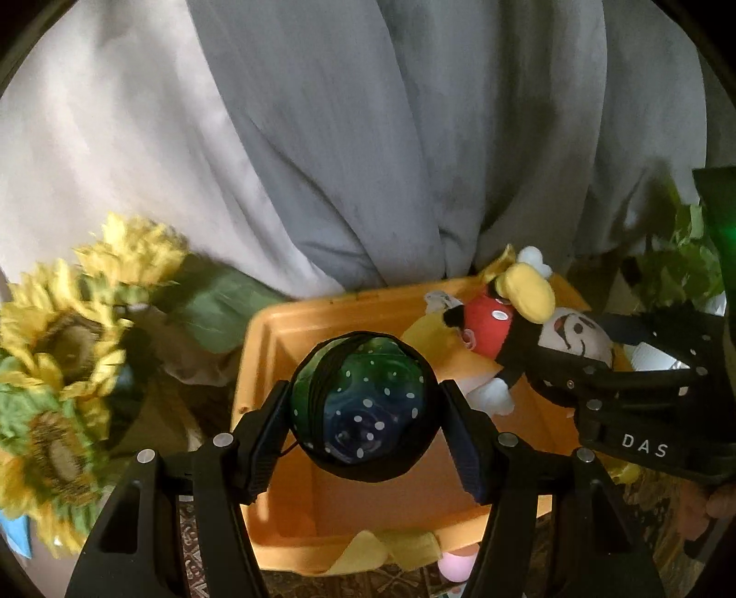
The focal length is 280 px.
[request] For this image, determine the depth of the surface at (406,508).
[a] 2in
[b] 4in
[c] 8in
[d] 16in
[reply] [c]
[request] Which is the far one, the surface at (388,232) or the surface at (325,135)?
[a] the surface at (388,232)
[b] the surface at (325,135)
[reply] [a]
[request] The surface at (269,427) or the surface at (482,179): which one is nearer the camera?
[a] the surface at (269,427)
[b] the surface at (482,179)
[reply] [a]
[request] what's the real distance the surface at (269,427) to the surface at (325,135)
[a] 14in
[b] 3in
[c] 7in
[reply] [c]
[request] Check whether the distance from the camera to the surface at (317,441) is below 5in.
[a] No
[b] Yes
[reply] [b]
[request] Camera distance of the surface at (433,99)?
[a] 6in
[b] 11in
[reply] [a]
